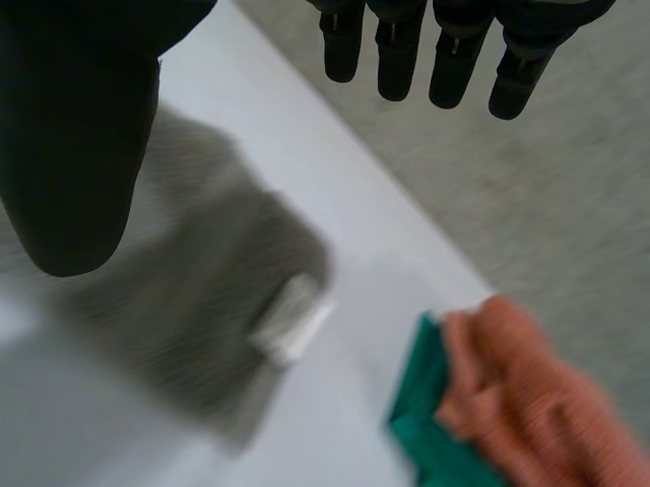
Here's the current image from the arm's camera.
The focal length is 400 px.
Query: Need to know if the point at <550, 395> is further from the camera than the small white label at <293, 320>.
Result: nope
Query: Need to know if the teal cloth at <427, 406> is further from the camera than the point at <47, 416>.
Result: yep
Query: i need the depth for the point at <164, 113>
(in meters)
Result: About 0.34 meters from the camera.
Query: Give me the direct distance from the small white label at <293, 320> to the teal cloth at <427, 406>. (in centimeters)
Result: 11 centimeters or so.
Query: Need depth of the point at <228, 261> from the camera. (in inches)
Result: The point at <228, 261> sits about 12 inches away.
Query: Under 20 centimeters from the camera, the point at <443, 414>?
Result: nope
